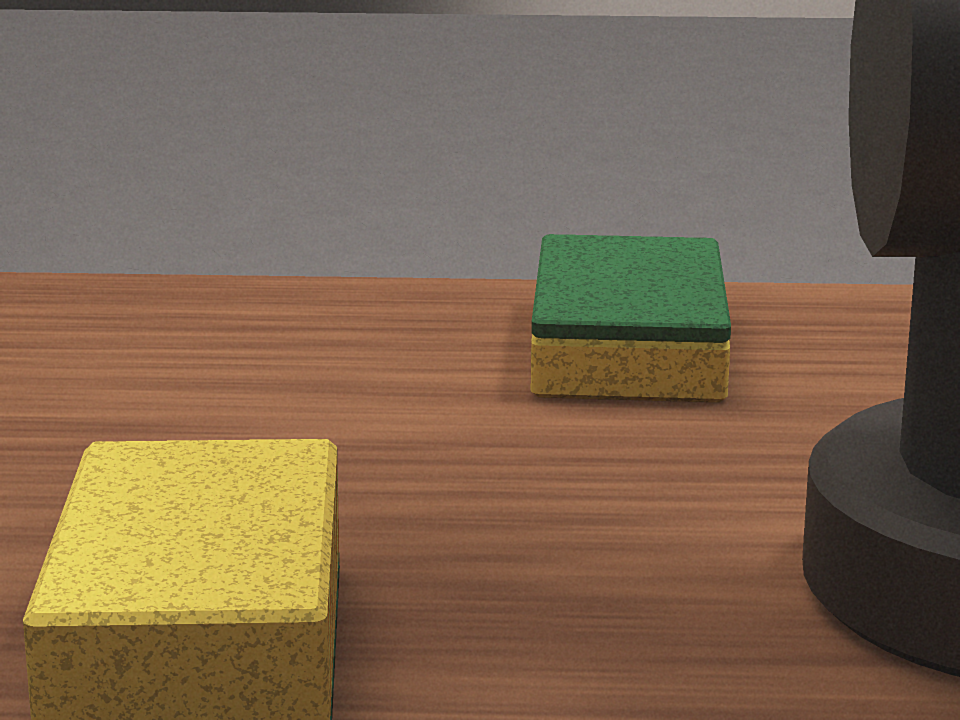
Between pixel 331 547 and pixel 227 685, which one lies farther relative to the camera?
pixel 331 547

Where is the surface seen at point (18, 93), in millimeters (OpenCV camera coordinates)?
(-932, -538, 4091)

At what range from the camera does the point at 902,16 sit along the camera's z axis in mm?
431

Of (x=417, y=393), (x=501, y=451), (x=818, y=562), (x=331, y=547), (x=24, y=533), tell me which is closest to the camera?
(x=331, y=547)

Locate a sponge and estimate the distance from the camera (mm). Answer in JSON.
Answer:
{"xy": [630, 319], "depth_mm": 618}

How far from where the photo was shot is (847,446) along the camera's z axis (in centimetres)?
50.1

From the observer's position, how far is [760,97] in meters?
4.087

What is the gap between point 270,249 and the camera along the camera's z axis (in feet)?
10.140

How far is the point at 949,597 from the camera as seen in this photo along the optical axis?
0.454 m

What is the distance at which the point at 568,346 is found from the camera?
619 millimetres

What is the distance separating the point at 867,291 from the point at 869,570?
0.902 feet

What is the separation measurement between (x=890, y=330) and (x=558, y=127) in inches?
125.18

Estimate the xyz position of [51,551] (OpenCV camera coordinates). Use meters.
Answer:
(-0.093, 0.042, 0.442)

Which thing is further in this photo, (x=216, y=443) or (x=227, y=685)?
(x=216, y=443)

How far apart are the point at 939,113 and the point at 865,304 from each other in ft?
0.977

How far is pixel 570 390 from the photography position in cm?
62.4

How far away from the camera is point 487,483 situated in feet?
1.855

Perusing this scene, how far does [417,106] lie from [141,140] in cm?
57.6
